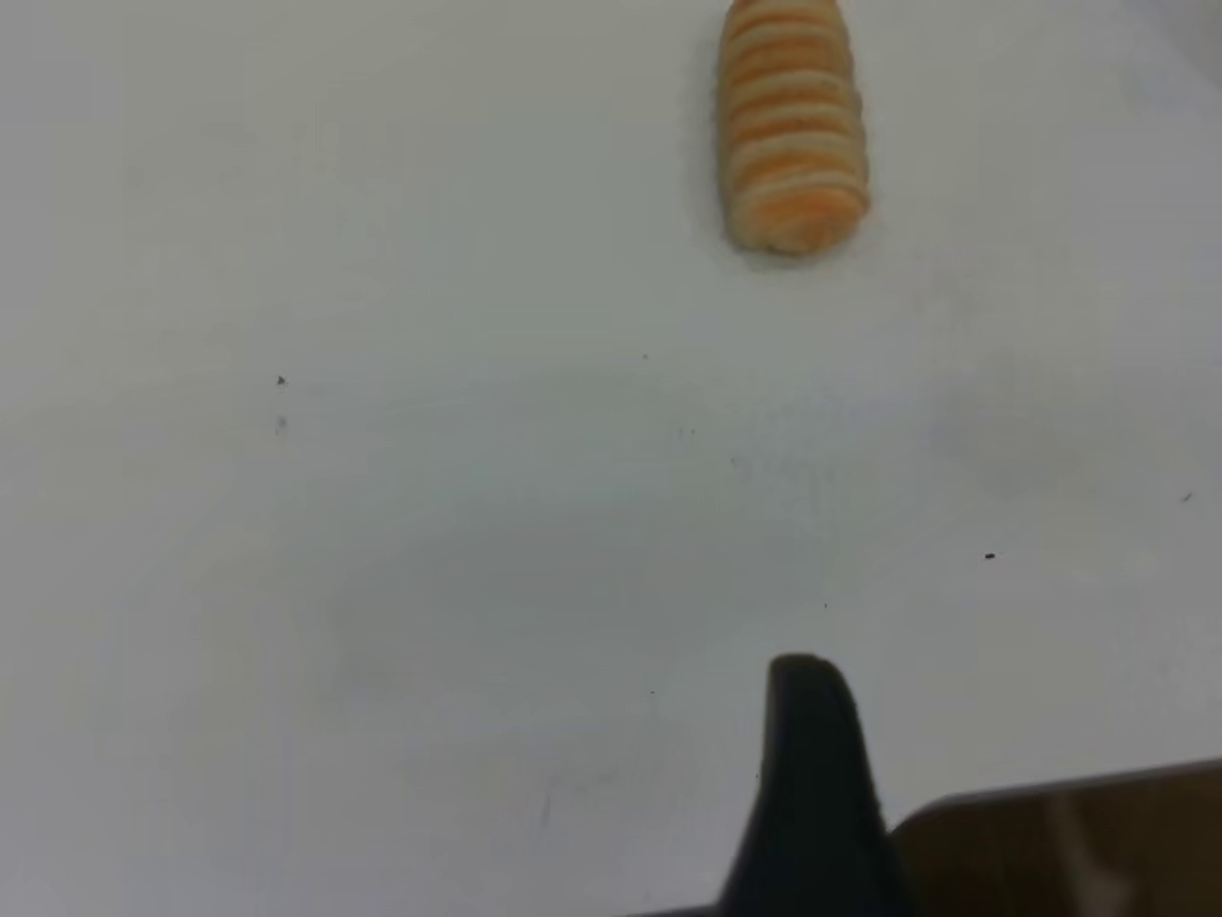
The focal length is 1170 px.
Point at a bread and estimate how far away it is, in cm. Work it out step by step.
Pixel: (795, 172)
Opposite edges: (720, 129), (862, 123)
Apparent size = sqrt((862 - 720)**2 + (129 - 123)**2) = 142 px
Actual size ~ 6.2 cm
Distance = focal length * actual size / apparent size = 1170 * 6.2 / 142 = 51.1 cm
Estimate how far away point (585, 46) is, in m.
0.583
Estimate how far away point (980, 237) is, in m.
0.534
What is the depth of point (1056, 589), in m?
0.454
